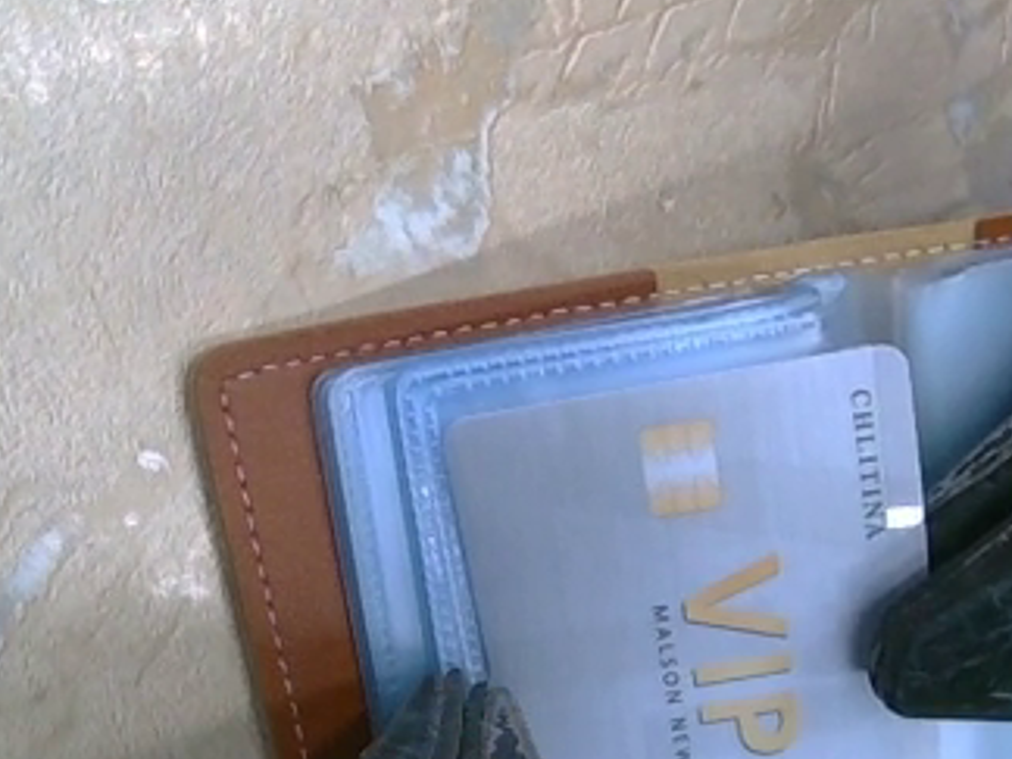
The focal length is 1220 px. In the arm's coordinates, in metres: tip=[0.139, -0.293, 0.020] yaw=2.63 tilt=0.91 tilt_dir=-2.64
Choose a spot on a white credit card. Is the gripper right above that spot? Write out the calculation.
White credit card: at (685, 545)
Spot straight below the gripper: (418, 692)
Error right in the image ≈ 0.020 m
Error up in the image ≈ 0.021 m
Image right, in the arm's axes = (cos(yaw), sin(yaw)) = (cos(2.63), sin(2.63)) = (-0.872, 0.490)
Image up, in the arm's axes = (-sin(yaw), cos(yaw)) = (-0.490, -0.872)
Move = error right × image right + error up × image up = 0.020 × (-0.872, 0.490) + 0.021 × (-0.490, -0.872) = (-0.028, -0.009) m
New position = tip + move = (0.139, -0.293) + (-0.028, -0.009) = (0.111, -0.302) m
Distance to move = √((-0.028)² + (-0.009)²) = 0.029 m
Lined up (within 0.02 m)? 0.029 ≥ 0.02, so no
